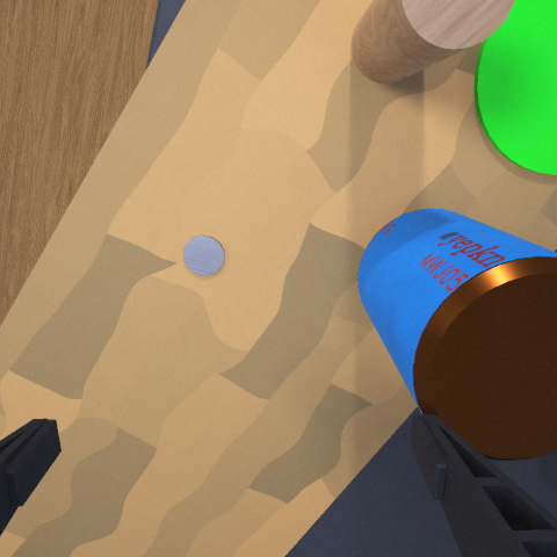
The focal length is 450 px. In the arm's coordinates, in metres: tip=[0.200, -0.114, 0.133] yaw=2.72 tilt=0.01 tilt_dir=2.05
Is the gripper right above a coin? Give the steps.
Coin: pixel (203, 255)
Going straight down, the gripper lands at: (257, 264)
Error right in the picture ≈ -0.028 m
Error up in the picture ≈ 0.005 m
Picture right, in the arm's axes = (cos(yaw), sin(yaw)) = (cos(2.72), sin(2.72)) = (-0.912, 0.409)
Picture up, in the arm's axes = (-sin(yaw), cos(yaw)) = (-0.409, -0.912)
Move = error right * picture right + error up * picture up = -0.028 * (-0.912, 0.409) + 0.005 * (-0.409, -0.912) = (0.023, -0.016) m
Target = tip + move = (0.200, -0.114) + (0.023, -0.016) = (0.223, -0.130) m
Distance to move = sqrt(0.023^2 + (-0.016)^2) = 0.028 m
Lined up (within 0.02 m)? 0.028 >= 0.02, so no
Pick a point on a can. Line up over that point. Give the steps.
Can: pixel (498, 332)
Going straight down, the gripper lands at: (257, 264)
Error right in the picture ≈ 0.078 m
Error up in the picture ≈ 0.007 m, after correcting for the viewing angle (in raw pixels, the point is below the landing spot)
Picture right, in the arm's axes = (cos(yaw), sin(yaw)) = (cos(2.72), sin(2.72)) = (-0.912, 0.409)
Picture up, in the arm's axes = (-sin(yaw), cos(yaw)) = (-0.409, -0.912)
Move = error right * picture right + error up * picture up = 0.078 * (-0.912, 0.409) + 0.007 * (-0.409, -0.912) = (-0.074, 0.026) m
Target = tip + move = (0.200, -0.114) + (-0.074, 0.026) = (0.126, -0.088) m
Distance to move = sqrt((-0.074)^2 + 0.026^2) = 0.078 m
Lined up before moving (within 0.02 m)? 0.078 >= 0.02, so no
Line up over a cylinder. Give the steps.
Cylinder: pixel (420, 34)
Going straight down, the gripper lands at: (257, 264)
Error right in the picture ≈ 0.054 m
Error up in the picture ≈ 0.094 m
Picture right, in the arm's axes = (cos(yaw), sin(yaw)) = (cos(2.72), sin(2.72)) = (-0.912, 0.409)
Picture up, in the arm's axes = (-sin(yaw), cos(yaw)) = (-0.409, -0.912)
Move = error right * picture right + error up * picture up = 0.054 * (-0.912, 0.409) + 0.094 * (-0.409, -0.912) = (-0.088, -0.064) m
Target = tip + move = (0.200, -0.114) + (-0.088, -0.064) = (0.112, -0.178) m
Distance to move = sqrt((-0.088)^2 + (-0.064)^2) = 0.109 m
Lined up before moving (within 0.02 m)? 0.109 >= 0.02, so no
